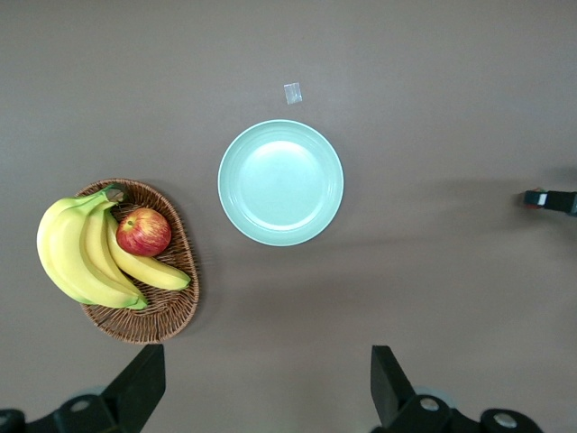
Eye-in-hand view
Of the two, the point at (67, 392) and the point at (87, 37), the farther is the point at (67, 392).
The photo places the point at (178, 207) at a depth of 58.3 centimeters.
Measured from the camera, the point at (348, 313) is 60.4 centimeters away.
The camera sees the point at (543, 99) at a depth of 54.3 centimeters.
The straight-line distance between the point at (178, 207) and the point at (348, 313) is 34.0 centimeters.
